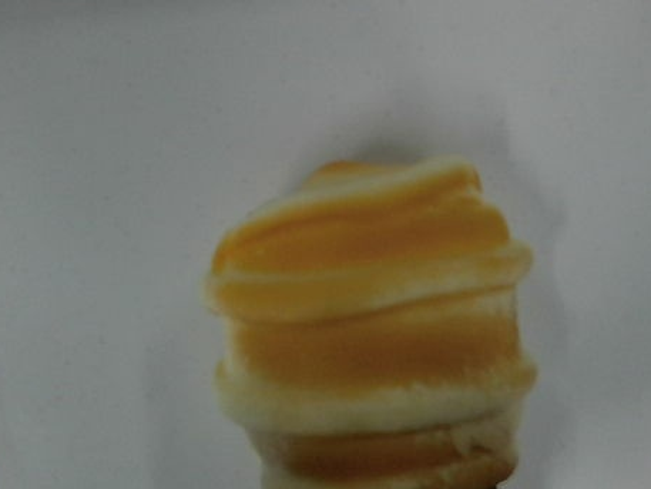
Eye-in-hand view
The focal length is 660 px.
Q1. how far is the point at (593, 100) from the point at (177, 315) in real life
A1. 10.5 cm

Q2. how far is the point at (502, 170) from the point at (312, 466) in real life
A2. 7.6 cm

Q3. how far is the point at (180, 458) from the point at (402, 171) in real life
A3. 9.1 cm

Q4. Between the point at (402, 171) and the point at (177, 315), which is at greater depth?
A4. the point at (177, 315)

